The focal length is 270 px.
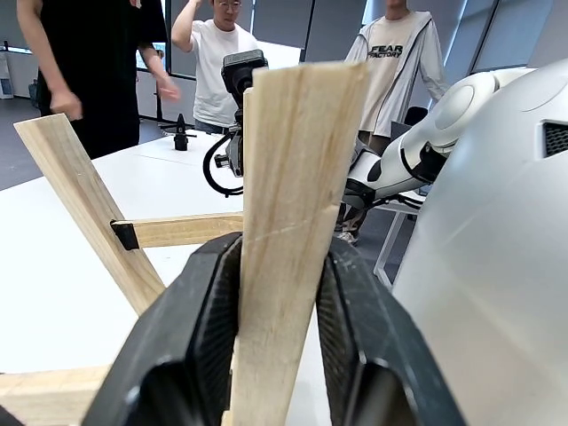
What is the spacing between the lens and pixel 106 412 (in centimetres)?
6.0

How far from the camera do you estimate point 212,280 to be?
67 mm
